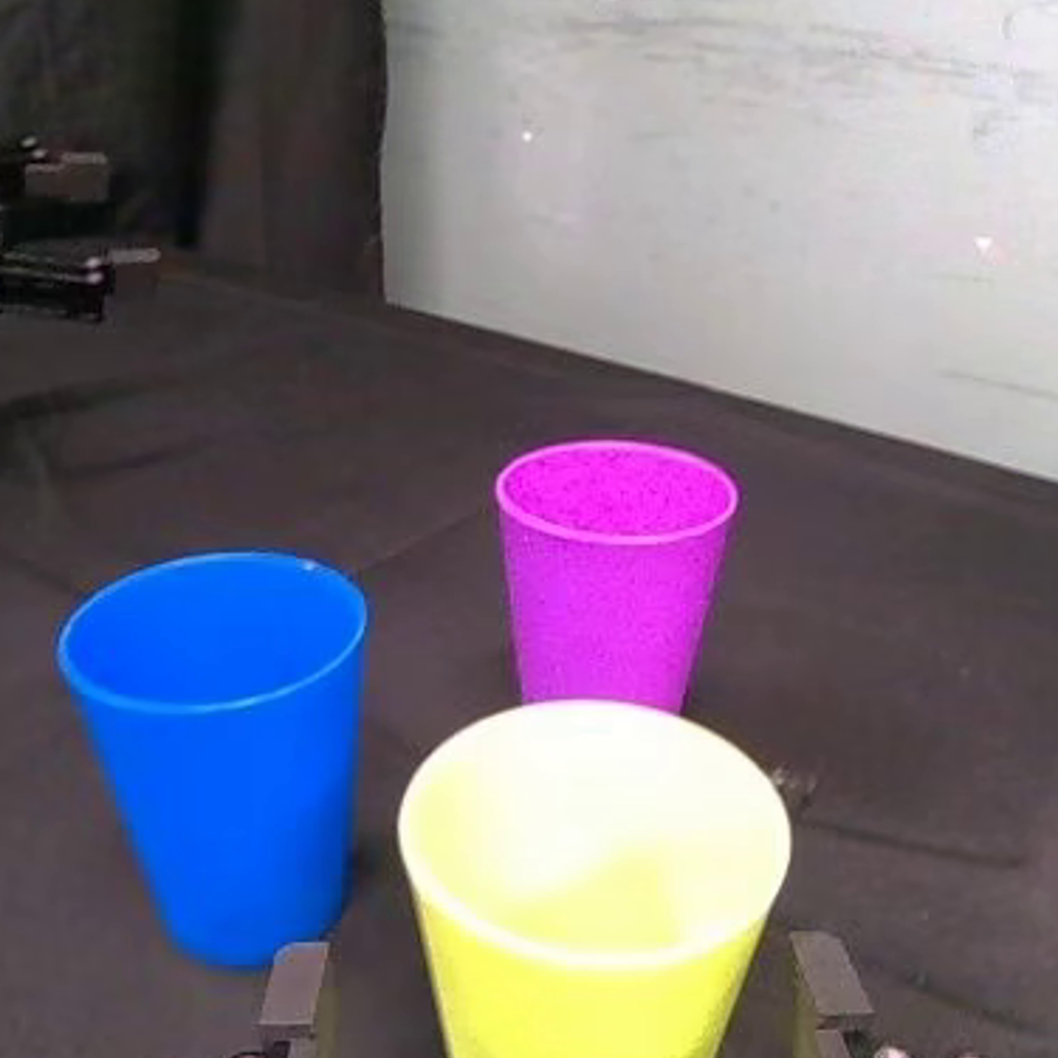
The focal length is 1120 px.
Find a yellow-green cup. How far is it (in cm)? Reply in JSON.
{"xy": [593, 844], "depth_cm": 21.7}
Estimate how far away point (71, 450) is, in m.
0.526
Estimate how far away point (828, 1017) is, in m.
0.159
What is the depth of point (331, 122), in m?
0.900
